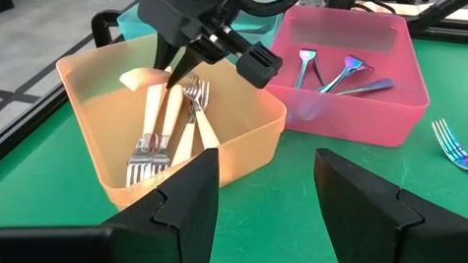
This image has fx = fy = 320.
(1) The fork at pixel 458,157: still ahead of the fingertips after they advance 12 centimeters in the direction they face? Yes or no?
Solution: Yes
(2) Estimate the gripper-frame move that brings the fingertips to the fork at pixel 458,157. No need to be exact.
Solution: 24 centimeters to the right, 12 centimeters down, 22 centimeters forward
